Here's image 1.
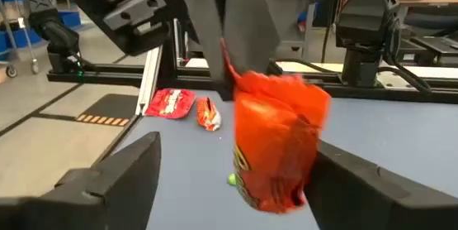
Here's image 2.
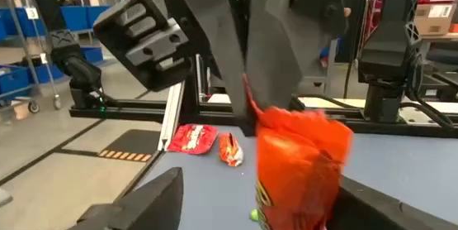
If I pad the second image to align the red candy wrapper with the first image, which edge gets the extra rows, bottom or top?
bottom

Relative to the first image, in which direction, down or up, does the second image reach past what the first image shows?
up

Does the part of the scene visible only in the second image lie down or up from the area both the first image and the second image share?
up

